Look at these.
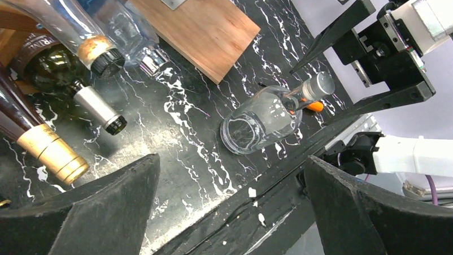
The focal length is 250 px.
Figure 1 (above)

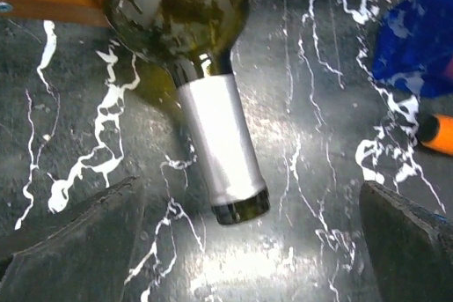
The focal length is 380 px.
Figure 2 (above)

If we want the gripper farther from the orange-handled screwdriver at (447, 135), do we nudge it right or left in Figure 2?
left

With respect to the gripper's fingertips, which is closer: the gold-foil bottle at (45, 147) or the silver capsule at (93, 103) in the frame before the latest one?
the gold-foil bottle

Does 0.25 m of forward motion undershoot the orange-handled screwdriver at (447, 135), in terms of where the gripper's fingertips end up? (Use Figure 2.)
no

